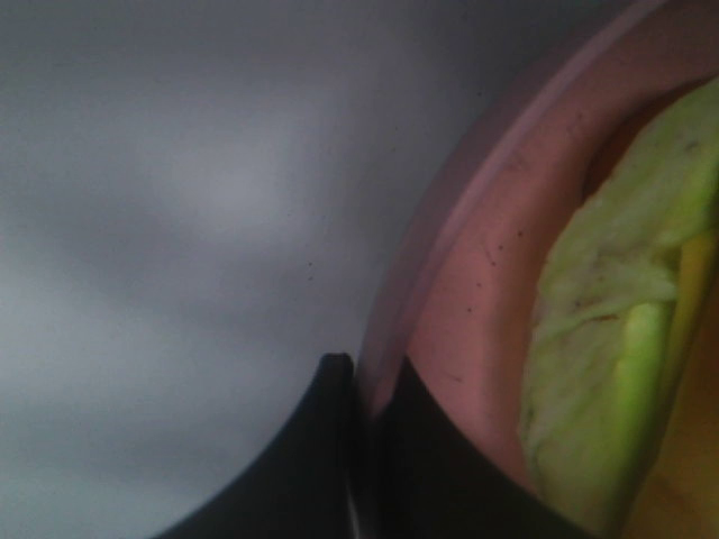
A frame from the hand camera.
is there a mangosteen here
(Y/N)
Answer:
N.
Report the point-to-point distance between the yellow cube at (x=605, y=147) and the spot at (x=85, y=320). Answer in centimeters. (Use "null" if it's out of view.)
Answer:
null
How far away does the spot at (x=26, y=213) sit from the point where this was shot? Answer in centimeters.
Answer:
17.8 cm.
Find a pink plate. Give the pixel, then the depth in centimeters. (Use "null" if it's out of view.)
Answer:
(x=472, y=257), 12.2 cm
